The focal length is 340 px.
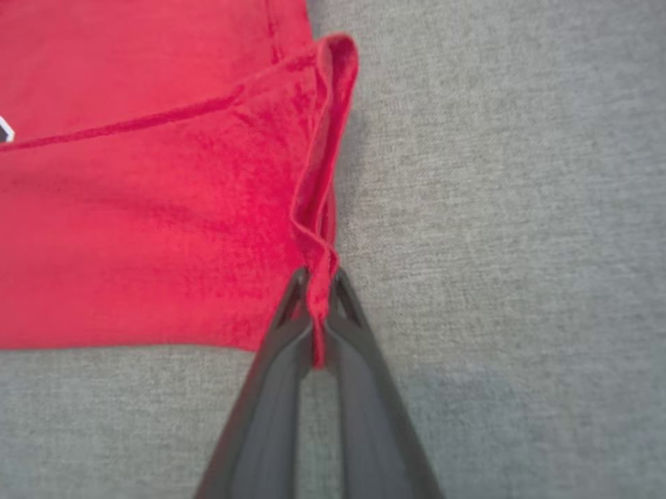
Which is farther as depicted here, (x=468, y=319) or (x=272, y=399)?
(x=468, y=319)

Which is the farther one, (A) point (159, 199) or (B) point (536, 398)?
(A) point (159, 199)

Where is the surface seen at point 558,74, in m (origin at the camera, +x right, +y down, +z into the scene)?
(0.072, -0.056, 0.112)

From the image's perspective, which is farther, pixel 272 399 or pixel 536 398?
pixel 536 398

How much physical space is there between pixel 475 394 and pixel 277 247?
0.069m

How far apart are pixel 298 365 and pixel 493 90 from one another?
10.4cm

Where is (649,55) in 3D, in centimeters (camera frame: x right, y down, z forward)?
(10.0, -6.1, 11.0)

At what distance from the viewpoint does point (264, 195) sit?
11.2 centimetres

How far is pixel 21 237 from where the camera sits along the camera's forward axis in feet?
0.392

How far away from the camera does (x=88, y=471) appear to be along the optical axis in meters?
0.101

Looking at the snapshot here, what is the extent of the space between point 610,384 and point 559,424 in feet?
0.054

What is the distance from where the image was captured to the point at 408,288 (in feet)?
0.329

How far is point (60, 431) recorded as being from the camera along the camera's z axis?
0.104m

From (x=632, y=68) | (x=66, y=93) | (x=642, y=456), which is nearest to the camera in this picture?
(x=642, y=456)

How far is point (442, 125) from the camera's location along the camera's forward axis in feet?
0.366

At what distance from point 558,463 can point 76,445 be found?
0.141 meters

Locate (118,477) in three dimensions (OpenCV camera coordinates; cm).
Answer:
(-6.7, 7.2, 10.0)

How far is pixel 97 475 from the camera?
10.0 centimetres

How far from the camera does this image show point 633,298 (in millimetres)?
93

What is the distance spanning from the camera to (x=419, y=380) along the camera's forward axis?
0.311 feet

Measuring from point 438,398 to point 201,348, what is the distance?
0.070m

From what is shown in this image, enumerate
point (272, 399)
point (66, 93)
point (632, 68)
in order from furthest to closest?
point (66, 93) > point (632, 68) > point (272, 399)
